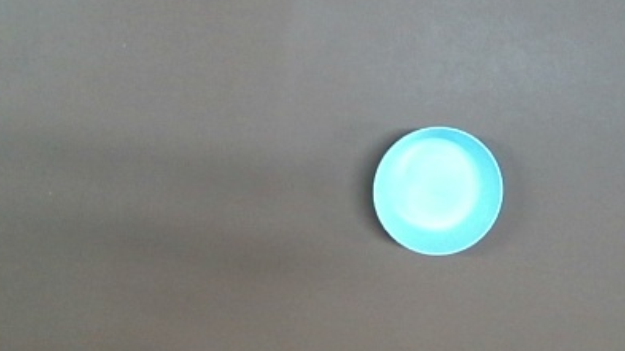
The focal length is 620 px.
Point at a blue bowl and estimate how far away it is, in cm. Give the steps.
Pixel: (438, 189)
Edges: (374, 191), (501, 191)
Size in the image = 501 - 374 = 127 px
Real size ≈ 12.1 cm
Distance = focal length * real size / size in the image = 620 * 12.1 / 127 = 59.1 cm
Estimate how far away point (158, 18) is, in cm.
59.6
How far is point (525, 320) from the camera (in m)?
0.632
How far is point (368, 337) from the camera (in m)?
0.636
